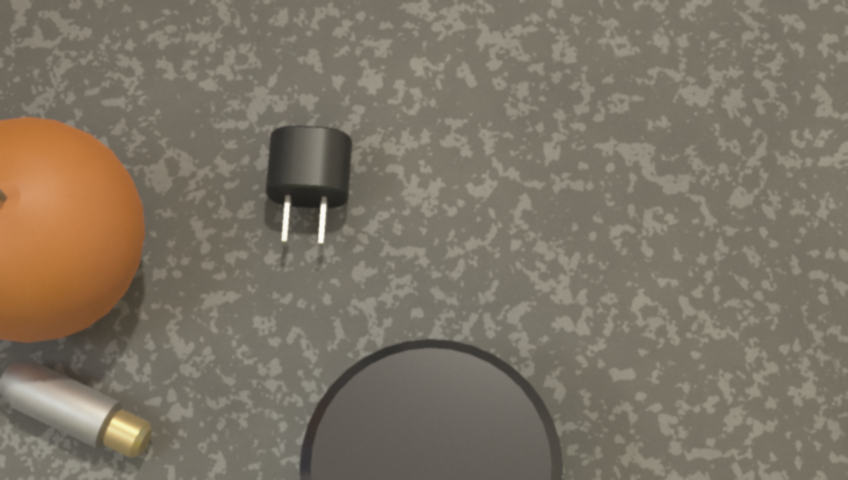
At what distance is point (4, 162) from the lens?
50.0 cm

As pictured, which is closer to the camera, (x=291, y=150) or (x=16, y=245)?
(x=16, y=245)

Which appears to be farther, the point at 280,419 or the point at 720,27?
the point at 720,27

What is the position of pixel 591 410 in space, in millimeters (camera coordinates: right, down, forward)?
(58, 59, 544)

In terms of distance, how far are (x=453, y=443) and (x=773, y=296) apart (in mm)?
132

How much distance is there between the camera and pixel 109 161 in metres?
0.52

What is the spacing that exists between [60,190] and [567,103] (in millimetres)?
187

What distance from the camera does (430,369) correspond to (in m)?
0.51

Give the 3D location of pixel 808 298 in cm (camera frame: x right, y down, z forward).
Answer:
(13.5, 2.1, 55.4)

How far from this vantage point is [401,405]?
51.0 centimetres

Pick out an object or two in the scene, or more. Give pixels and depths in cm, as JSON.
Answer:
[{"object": "plug", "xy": [308, 171], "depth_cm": 54.4}]

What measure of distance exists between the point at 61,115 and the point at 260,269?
0.311 feet

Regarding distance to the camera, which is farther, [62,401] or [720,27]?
[720,27]

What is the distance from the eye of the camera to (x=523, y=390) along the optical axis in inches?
20.11

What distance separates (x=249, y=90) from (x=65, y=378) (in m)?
0.12

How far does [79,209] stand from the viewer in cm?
50.0

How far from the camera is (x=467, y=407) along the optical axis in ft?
1.67

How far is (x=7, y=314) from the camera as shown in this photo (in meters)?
0.50
